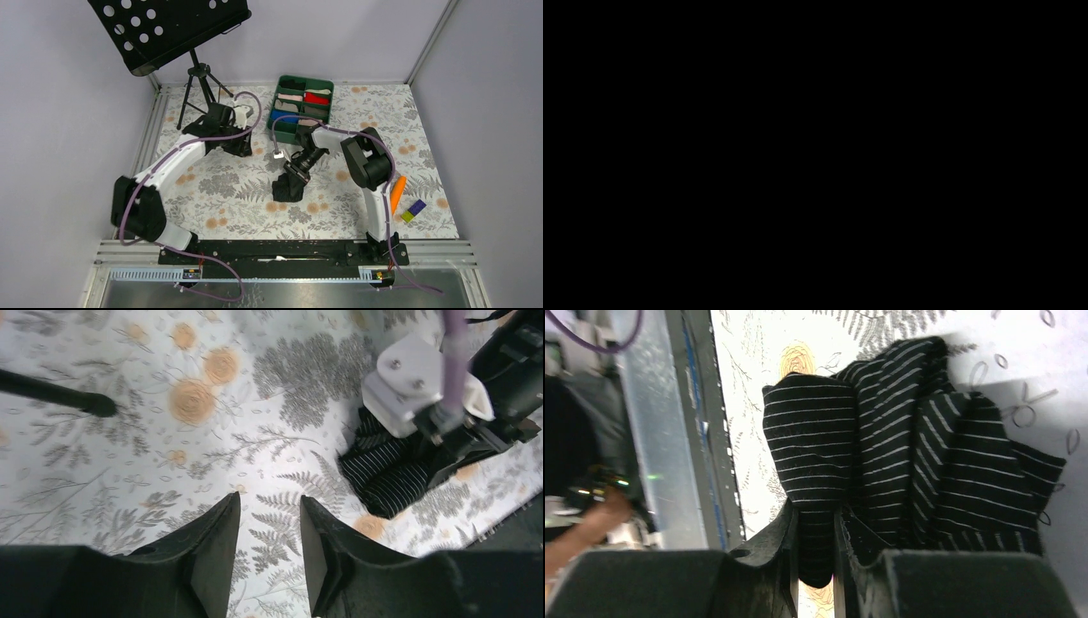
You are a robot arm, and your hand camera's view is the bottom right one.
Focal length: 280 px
Aligning the TCP with the underwear near <929, 451> requires a shift to the right.
